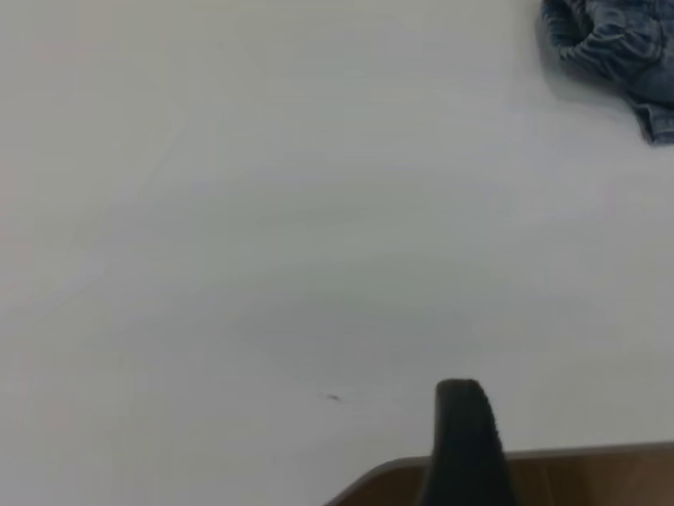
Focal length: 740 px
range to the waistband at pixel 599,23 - 47.6 cm
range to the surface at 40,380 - 40.1 cm
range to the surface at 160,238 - 43.8 cm
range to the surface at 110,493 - 36.8 cm
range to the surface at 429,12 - 52.2 cm
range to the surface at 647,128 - 44.9 cm
